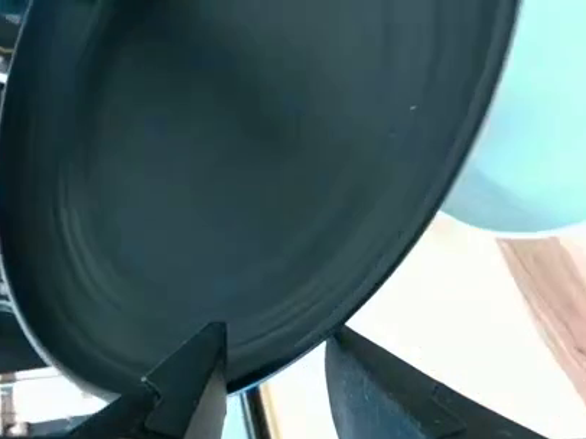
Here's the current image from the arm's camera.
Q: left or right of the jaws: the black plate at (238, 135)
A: left
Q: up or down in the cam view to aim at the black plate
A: up
